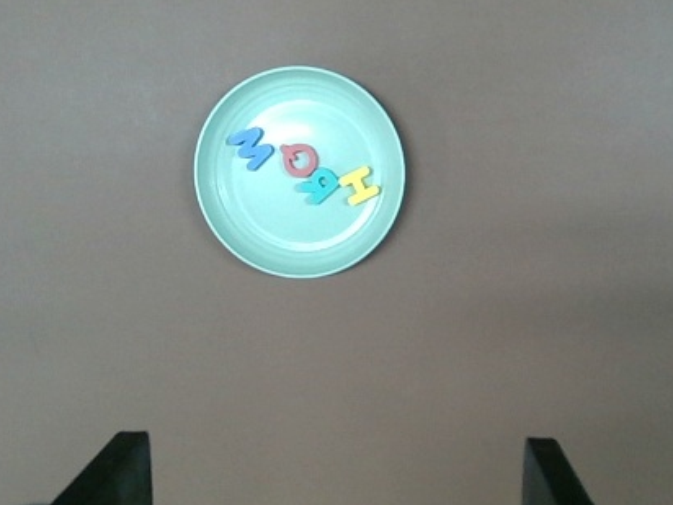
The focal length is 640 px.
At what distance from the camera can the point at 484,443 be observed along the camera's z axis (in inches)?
25.76

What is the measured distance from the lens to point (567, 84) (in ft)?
1.924

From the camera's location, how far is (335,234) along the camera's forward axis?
2.045 feet

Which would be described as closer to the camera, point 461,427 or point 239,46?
point 239,46

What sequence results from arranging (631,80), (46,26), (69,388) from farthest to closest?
(69,388) > (46,26) > (631,80)

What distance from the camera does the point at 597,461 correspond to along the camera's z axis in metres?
0.647

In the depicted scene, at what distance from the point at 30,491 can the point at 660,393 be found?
0.671 metres

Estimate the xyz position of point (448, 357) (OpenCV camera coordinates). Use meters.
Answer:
(0.114, 0.106, 0.642)

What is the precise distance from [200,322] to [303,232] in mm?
142

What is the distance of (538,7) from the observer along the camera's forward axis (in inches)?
22.70

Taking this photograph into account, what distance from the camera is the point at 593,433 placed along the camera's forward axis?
0.643 meters

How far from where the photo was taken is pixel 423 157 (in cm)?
61.0

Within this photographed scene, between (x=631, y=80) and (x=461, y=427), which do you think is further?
(x=461, y=427)

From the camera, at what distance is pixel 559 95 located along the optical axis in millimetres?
589

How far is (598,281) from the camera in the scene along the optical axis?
2.020 feet

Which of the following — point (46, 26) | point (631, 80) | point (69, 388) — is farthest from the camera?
point (69, 388)

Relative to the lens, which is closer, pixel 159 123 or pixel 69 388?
pixel 159 123

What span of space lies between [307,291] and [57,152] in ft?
0.926

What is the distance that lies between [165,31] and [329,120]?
17.8cm

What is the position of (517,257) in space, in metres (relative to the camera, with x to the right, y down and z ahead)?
(0.179, 0.005, 0.618)

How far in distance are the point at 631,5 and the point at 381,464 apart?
51.9cm

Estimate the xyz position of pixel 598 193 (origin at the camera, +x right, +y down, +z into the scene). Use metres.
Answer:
(0.257, -0.057, 0.601)

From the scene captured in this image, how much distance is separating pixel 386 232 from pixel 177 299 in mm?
225
